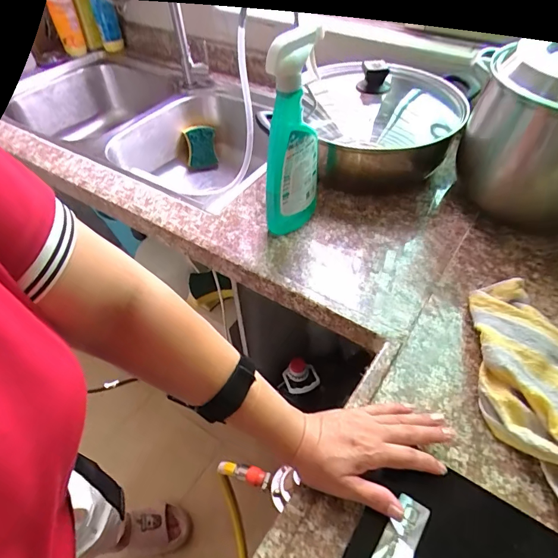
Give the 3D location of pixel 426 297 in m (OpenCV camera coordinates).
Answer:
(0.197, 0.024, 0.551)

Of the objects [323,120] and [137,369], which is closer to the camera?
[137,369]

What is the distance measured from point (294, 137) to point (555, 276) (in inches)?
16.40

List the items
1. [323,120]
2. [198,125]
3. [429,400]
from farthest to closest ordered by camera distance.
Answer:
[198,125] → [323,120] → [429,400]

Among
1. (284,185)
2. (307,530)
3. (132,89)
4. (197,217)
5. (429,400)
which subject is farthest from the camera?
(132,89)

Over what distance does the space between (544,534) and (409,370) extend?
18.7 centimetres

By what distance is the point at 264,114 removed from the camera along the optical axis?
64.1cm

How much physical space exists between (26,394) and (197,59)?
918 millimetres

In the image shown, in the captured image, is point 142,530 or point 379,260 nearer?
point 379,260

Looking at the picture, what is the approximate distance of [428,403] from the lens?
45.6 cm

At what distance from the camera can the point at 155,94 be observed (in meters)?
1.037

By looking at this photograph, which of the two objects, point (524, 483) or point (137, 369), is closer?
point (137, 369)

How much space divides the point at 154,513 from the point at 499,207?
1.028 meters

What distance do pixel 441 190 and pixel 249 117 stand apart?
0.374m

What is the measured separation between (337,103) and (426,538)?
69.8 centimetres

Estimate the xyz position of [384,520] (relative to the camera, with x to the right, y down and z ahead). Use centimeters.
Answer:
(9.6, 21.8, 37.3)

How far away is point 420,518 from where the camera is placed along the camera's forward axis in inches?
14.65

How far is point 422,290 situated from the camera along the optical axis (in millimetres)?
561

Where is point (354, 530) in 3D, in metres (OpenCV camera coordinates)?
(0.069, 0.229, 0.375)

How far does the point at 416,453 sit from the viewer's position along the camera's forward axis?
0.381 meters

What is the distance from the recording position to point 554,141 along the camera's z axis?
0.568 m

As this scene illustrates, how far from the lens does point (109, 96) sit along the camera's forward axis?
1.112m

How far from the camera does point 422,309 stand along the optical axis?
0.538 m
